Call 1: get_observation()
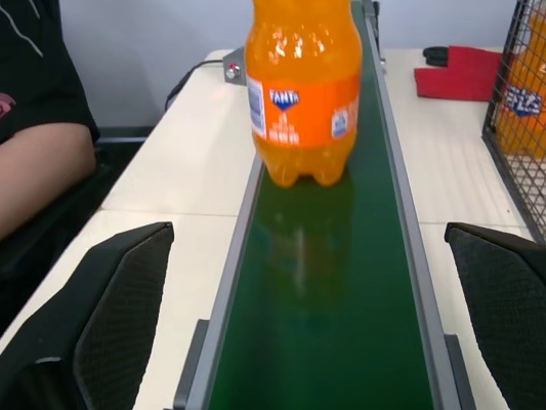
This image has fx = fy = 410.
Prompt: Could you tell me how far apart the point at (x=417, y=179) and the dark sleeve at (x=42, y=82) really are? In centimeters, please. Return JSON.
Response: {"estimate_cm": 44.1}

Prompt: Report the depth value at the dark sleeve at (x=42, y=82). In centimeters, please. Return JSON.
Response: {"estimate_cm": 48.1}

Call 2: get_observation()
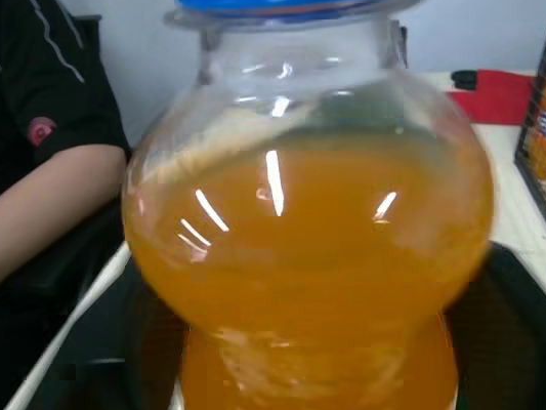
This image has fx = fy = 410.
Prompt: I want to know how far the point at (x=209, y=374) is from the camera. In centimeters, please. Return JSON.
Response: {"estimate_cm": 7.4}

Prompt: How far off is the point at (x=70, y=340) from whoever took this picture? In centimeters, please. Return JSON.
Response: {"estimate_cm": 6.2}

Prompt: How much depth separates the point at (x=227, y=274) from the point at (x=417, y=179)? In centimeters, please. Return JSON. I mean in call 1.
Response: {"estimate_cm": 16.7}

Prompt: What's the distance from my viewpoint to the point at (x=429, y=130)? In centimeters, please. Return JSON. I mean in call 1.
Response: {"estimate_cm": 41.0}

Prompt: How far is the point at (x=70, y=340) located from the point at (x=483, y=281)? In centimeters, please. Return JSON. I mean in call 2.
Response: {"estimate_cm": 6.9}

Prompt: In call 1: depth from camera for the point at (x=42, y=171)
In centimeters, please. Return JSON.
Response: {"estimate_cm": 45.1}

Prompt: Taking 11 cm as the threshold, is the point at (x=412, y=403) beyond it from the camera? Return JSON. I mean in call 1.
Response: {"estimate": true}

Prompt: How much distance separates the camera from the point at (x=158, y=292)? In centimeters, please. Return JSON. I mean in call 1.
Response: {"estimate_cm": 8.9}

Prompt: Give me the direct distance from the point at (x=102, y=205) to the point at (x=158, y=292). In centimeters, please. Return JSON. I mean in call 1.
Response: {"estimate_cm": 30.7}

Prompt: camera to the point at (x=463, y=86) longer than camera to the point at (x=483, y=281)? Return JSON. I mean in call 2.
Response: {"estimate": true}

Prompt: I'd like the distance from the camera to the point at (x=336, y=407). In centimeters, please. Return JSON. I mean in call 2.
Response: {"estimate_cm": 7.0}

